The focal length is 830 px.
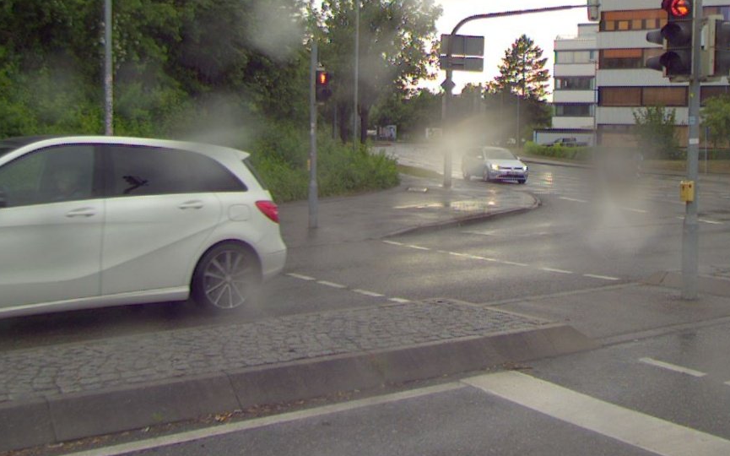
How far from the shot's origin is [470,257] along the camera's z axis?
11185 mm

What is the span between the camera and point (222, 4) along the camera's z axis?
845 inches

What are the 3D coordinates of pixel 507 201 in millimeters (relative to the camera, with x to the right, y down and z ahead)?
(3382, -614, 19658)

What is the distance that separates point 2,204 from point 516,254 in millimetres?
7216

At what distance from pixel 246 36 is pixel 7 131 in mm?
9906

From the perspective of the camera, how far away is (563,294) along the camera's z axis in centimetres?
828

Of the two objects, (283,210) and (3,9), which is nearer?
(283,210)

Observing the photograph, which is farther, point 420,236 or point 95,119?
point 95,119

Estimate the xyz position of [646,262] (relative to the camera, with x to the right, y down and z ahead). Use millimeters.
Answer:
(3723, 429, 11031)

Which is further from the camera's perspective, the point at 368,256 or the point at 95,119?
the point at 95,119

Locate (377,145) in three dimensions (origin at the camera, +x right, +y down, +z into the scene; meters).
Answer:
(0.39, -2.39, 25.04)

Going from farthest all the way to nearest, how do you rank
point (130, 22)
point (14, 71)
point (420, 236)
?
point (130, 22)
point (14, 71)
point (420, 236)

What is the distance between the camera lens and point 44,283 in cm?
664

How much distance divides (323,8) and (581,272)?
170 ft

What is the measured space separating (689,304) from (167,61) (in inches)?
683

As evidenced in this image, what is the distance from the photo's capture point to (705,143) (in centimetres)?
6492

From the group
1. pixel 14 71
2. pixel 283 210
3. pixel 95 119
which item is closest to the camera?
pixel 283 210

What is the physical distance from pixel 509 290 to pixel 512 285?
1.00 ft

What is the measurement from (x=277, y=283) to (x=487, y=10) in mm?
22913

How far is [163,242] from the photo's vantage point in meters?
7.16

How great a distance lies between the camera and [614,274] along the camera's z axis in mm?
9996

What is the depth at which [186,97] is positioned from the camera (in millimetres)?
22166

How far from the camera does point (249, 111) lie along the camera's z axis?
2373 centimetres
